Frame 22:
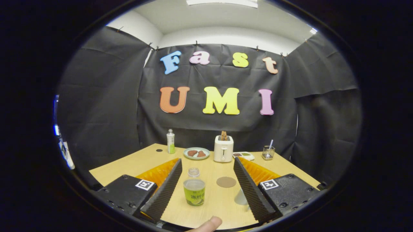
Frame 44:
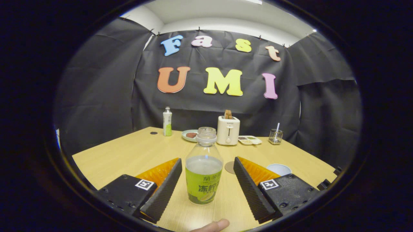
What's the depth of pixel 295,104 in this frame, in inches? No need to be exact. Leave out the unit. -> 33
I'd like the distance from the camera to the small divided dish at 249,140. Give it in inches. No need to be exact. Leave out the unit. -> 25
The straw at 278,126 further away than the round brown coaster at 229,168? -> Yes
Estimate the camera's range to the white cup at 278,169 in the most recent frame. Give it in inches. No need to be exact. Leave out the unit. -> 8
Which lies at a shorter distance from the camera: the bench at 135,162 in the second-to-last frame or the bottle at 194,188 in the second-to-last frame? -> bottle
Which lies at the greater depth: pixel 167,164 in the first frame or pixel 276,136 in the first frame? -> pixel 276,136 in the first frame
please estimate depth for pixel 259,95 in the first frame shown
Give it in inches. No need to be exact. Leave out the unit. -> 37
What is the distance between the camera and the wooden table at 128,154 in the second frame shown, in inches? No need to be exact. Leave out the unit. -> 12
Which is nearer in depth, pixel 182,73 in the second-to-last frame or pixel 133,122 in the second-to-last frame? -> pixel 133,122 in the second-to-last frame
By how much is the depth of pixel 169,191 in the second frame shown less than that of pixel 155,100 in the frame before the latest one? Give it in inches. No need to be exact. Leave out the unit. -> 34
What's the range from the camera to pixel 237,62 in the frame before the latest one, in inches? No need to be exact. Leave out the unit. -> 39
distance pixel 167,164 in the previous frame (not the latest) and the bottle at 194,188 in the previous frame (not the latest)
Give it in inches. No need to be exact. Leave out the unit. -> 6
